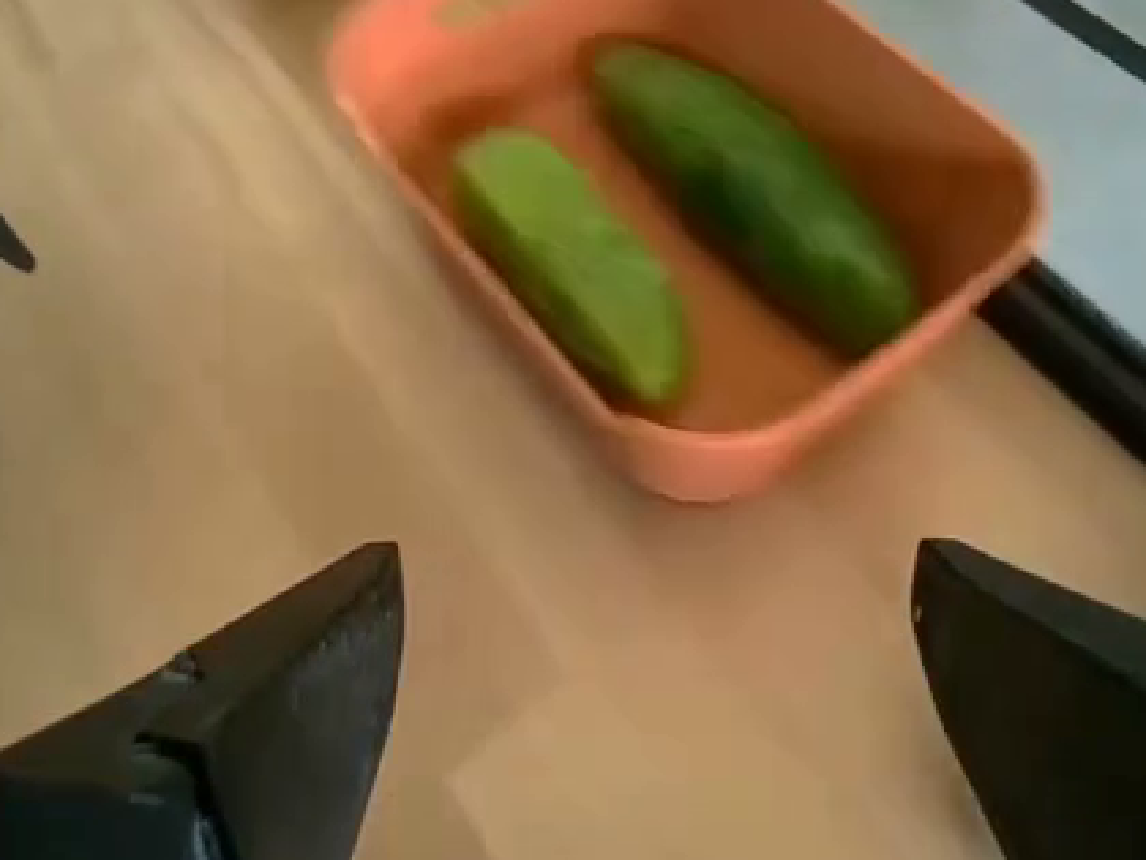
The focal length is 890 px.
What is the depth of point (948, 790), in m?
0.25
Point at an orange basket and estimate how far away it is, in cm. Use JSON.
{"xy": [459, 53], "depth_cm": 32.6}
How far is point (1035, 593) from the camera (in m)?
0.09
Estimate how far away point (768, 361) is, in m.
0.31
